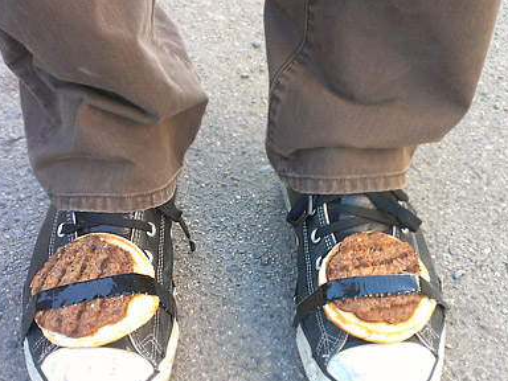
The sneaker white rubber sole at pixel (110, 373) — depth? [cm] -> 71.1
